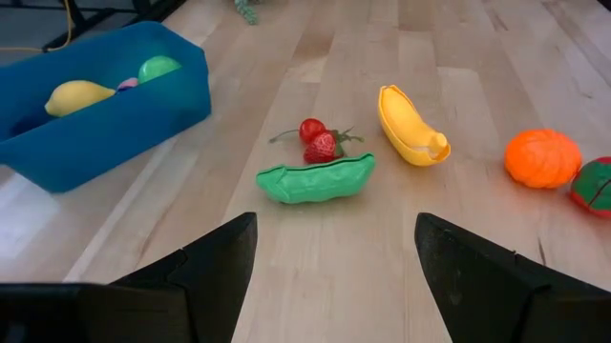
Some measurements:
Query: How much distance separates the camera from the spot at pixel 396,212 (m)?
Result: 0.240 m
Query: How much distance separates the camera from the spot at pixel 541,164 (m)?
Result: 0.234 m
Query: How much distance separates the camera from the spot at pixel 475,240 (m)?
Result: 0.083 m
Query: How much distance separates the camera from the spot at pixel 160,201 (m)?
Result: 0.252 m
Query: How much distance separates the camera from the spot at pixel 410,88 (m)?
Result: 0.354 m
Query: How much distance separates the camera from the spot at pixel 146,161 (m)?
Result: 0.285 m
